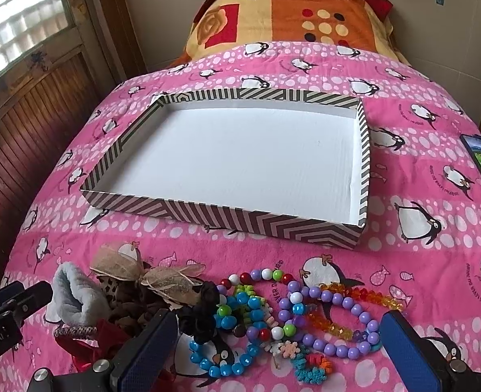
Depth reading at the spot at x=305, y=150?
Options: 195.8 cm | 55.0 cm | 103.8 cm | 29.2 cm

29.2 cm

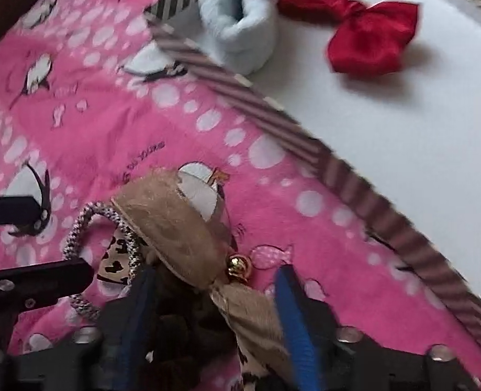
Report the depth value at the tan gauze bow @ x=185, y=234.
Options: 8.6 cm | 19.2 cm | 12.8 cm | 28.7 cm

12.8 cm

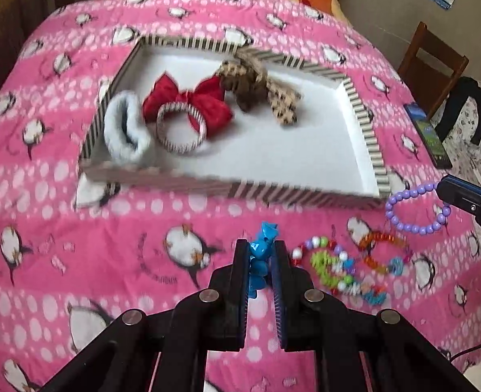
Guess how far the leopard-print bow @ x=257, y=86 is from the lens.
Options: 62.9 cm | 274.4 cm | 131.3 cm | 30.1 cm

30.1 cm

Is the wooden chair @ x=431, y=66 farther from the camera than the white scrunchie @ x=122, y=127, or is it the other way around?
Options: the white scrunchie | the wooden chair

the wooden chair

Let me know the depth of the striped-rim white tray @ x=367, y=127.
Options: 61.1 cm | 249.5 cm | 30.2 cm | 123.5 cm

30.2 cm

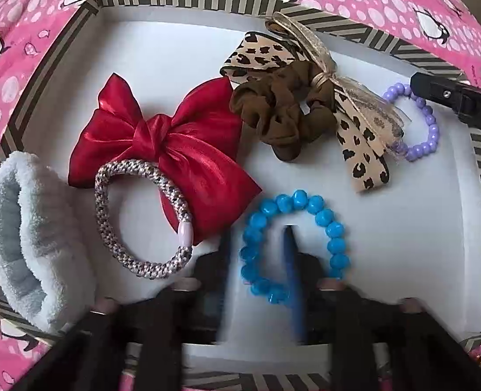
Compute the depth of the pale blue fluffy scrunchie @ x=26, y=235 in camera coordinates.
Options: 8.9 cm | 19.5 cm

8.9 cm

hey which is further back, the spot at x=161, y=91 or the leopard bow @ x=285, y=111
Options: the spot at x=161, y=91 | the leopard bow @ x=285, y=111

the spot at x=161, y=91

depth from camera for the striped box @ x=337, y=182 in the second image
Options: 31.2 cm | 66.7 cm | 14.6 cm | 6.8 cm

14.6 cm

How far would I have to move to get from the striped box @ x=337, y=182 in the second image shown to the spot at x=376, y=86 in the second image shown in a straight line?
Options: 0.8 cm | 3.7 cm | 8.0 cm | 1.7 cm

8.0 cm

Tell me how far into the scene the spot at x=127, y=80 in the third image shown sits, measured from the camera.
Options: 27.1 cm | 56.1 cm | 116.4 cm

27.1 cm

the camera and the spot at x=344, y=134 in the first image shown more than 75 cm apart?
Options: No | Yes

No

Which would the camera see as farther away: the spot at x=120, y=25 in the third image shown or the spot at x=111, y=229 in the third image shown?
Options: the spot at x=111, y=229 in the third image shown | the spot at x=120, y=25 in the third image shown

the spot at x=120, y=25 in the third image shown

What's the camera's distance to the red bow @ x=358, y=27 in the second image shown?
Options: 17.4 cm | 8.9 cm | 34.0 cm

17.4 cm

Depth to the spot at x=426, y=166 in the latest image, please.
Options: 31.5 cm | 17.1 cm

17.1 cm

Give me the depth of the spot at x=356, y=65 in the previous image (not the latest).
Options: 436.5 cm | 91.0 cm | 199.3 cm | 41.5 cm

41.5 cm

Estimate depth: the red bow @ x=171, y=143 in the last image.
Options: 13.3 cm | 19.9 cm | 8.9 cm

13.3 cm

